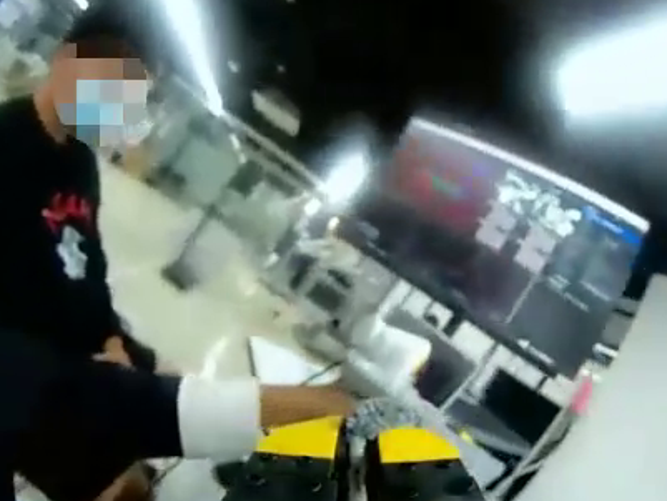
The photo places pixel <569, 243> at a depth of 0.55m.
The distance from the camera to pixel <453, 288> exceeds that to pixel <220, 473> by 0.20m.
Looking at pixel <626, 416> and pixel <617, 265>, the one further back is pixel <626, 416>.
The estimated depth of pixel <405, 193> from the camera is 0.77m.
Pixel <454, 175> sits 0.72m from the camera.
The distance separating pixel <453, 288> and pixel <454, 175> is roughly 0.25m.
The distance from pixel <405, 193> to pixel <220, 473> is 0.66m.
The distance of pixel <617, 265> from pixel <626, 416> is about 2.44m.
